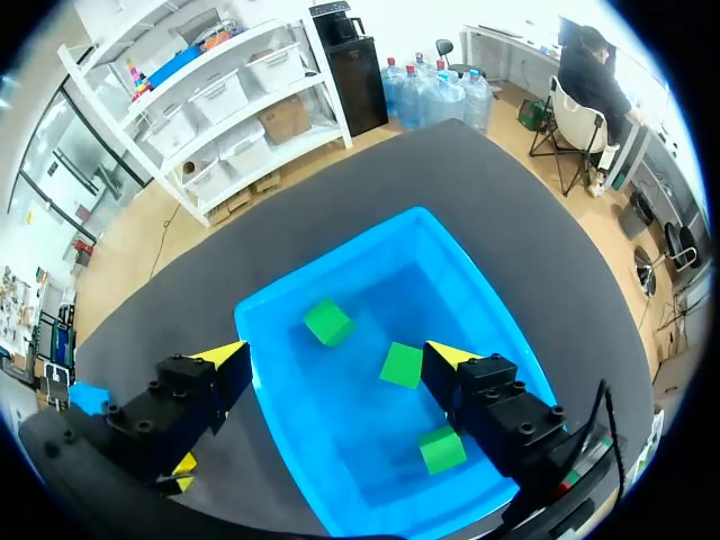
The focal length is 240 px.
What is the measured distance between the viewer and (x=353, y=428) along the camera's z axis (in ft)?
0.546

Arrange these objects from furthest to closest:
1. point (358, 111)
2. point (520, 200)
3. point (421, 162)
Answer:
point (358, 111), point (421, 162), point (520, 200)

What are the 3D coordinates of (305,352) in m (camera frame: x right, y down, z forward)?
(-0.038, 0.082, 0.206)

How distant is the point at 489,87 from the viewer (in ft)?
3.006

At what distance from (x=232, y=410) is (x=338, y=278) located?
18.8 centimetres

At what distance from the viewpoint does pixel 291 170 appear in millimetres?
1453

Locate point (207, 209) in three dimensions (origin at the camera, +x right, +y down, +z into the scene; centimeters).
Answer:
(-88.5, -34.1, 130.7)

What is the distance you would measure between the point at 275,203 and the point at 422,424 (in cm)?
31.8

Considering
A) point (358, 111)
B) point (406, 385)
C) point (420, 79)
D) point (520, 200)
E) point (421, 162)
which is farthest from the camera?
point (358, 111)

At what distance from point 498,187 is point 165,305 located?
0.502m

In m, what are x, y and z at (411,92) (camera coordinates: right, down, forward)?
(0.382, -1.009, 1.106)

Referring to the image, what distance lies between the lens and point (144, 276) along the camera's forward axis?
1.430 meters

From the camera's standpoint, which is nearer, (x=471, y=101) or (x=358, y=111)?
(x=471, y=101)

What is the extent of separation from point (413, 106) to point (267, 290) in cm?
149.0

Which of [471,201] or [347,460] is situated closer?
[347,460]

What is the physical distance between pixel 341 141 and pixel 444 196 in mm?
1447

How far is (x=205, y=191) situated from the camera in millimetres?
1210

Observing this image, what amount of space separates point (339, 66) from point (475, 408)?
1.501 meters

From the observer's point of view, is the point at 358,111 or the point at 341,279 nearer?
the point at 341,279

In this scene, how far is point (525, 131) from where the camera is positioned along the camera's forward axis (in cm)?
120.4

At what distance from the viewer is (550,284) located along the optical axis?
0.178 m

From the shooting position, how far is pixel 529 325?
0.170 meters

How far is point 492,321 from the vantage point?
132 mm
